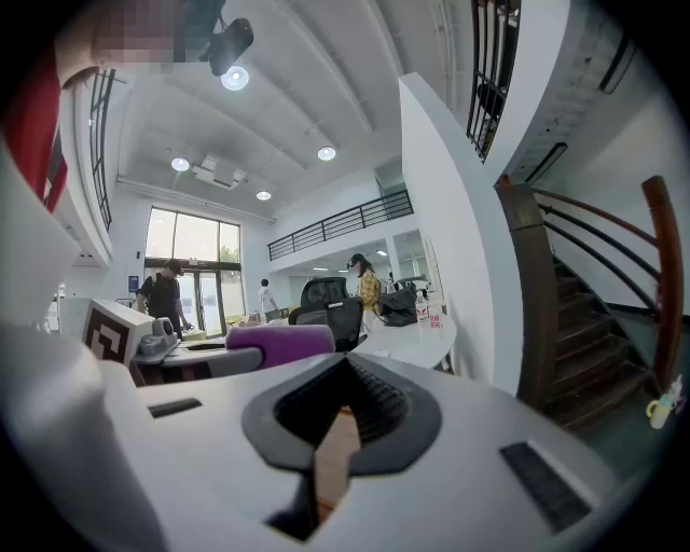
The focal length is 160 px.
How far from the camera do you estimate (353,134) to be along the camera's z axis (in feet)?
14.683

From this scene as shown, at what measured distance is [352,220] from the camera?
4.932 meters

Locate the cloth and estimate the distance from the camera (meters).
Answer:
[284, 341], 0.168 meters

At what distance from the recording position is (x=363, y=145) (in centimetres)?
464.6

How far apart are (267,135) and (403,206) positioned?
4.632m

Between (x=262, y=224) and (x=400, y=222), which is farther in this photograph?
(x=262, y=224)

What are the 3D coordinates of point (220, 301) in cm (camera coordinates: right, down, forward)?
(-441.7, 86.2, 490.2)

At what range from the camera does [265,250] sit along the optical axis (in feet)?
21.601

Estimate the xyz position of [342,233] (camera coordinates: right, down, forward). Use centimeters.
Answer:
(-10.9, -139.2, 510.4)

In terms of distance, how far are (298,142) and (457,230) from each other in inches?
232.38

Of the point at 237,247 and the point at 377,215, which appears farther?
the point at 237,247

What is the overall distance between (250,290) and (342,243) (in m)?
3.932

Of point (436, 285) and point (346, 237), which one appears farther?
point (346, 237)

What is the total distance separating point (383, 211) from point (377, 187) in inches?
33.54

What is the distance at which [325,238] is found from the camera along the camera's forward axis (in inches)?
212.31

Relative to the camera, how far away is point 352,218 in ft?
16.266

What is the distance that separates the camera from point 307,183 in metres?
5.764

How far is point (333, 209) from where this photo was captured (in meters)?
5.287
